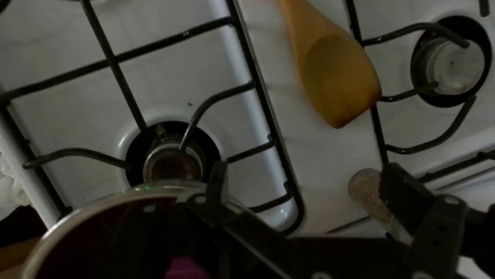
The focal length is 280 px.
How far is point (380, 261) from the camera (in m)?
0.09
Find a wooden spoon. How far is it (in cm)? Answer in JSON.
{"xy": [336, 78], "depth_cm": 27.2}
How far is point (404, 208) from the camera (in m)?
0.14
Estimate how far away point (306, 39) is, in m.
0.26
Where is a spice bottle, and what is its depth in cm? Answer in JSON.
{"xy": [365, 193], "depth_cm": 28.2}
